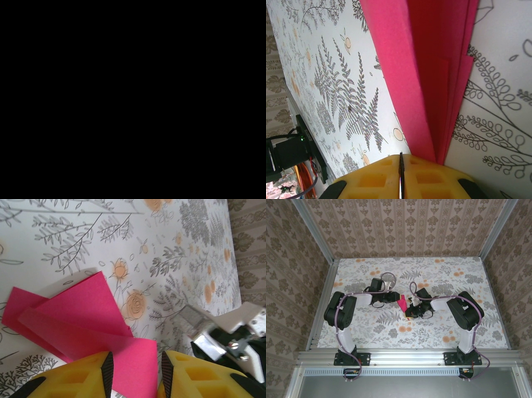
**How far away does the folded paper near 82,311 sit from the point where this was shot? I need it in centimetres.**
12.0 cm

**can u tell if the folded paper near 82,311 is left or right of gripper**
Left

